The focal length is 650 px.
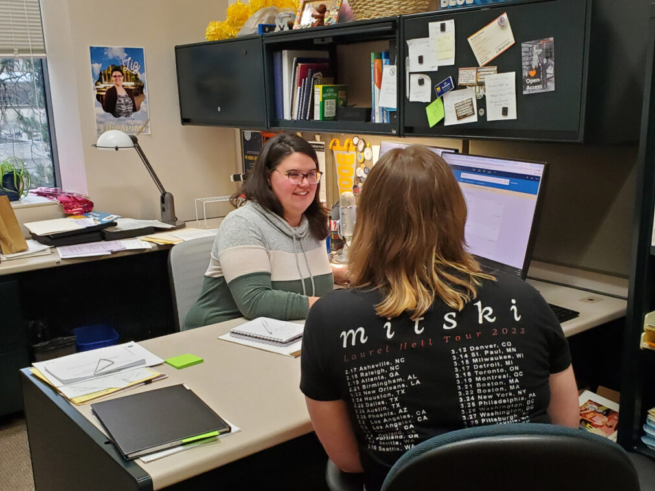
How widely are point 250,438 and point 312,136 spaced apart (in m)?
2.08

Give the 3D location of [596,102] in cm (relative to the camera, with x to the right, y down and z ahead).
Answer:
(74, -39, 179)

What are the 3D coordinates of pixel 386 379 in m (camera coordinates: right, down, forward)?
(0.10, 0.24, 1.16)

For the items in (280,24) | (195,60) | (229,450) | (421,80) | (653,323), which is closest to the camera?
(229,450)

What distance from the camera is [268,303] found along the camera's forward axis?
6.61 feet

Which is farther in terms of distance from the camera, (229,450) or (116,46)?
(116,46)

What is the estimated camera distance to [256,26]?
9.62ft

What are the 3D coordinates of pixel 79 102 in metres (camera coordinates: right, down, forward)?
(-1.29, -0.75, 3.38)

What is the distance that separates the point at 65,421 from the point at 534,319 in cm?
106

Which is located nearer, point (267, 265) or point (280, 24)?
point (267, 265)

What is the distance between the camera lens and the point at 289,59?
9.16ft

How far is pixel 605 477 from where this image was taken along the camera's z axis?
0.92 metres

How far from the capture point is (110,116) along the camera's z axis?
348 centimetres

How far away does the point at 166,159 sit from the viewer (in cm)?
371

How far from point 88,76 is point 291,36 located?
1.31 meters

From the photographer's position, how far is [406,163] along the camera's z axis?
3.99 feet

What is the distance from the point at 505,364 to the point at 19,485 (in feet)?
6.92

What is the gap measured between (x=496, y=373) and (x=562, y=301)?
3.48 ft

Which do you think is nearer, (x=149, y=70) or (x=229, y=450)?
(x=229, y=450)

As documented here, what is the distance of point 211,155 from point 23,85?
1069mm

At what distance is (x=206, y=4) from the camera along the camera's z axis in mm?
3722

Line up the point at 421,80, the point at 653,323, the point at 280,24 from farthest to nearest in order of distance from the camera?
the point at 280,24
the point at 421,80
the point at 653,323

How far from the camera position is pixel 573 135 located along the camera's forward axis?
1824mm
